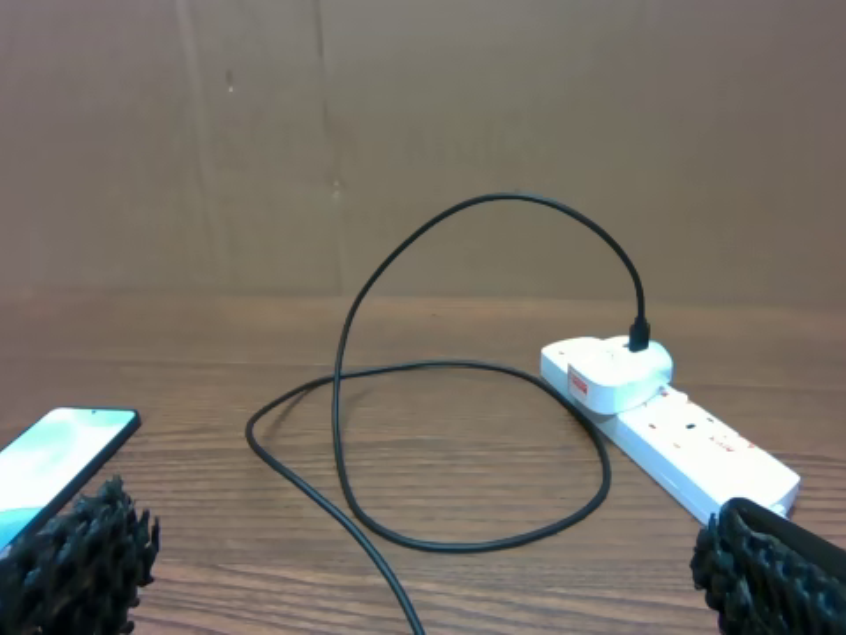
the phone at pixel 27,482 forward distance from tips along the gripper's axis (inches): 8.5
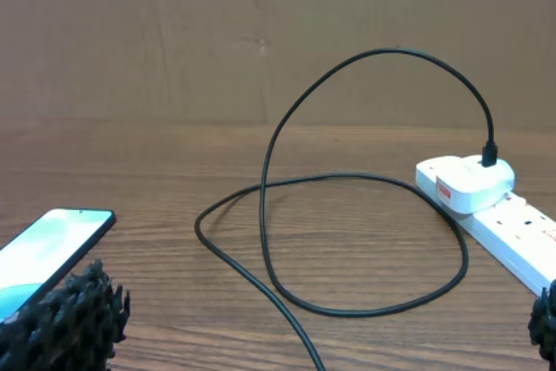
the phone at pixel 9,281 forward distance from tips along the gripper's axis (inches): 7.7
